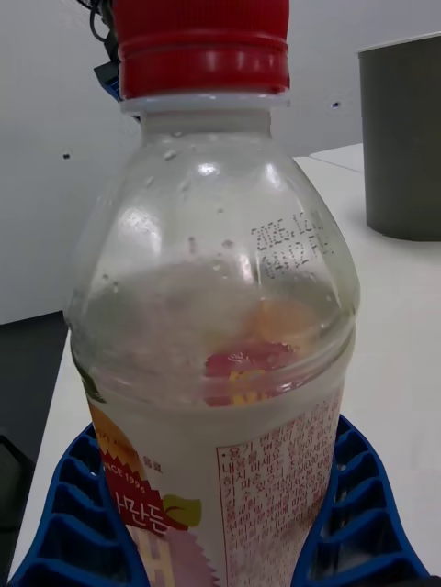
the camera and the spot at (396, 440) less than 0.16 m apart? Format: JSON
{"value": false}

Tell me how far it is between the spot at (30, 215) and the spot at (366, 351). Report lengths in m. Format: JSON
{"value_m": 1.69}

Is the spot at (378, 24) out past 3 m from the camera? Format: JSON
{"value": false}

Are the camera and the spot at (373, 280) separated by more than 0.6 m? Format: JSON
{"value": false}

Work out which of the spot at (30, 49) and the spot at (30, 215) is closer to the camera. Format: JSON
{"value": "spot at (30, 49)"}

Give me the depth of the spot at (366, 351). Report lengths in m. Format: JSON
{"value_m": 0.30}

